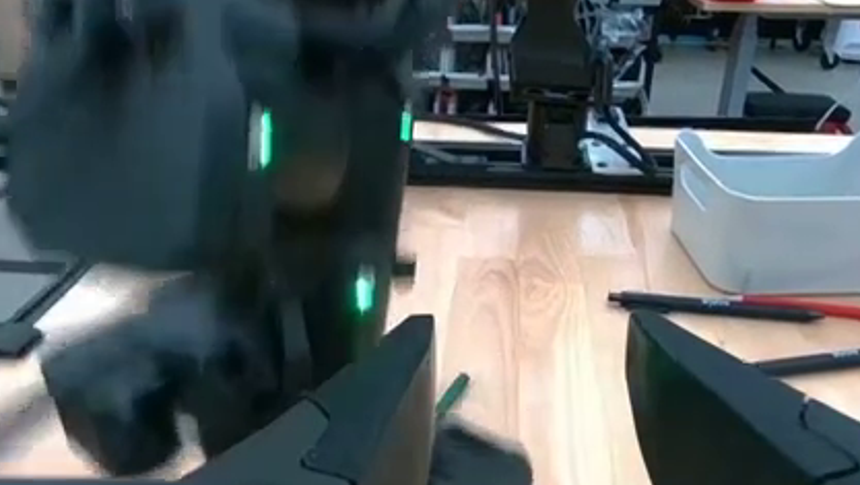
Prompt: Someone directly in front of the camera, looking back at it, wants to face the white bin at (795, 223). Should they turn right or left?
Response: left

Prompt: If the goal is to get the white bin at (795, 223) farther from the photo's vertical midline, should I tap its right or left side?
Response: left

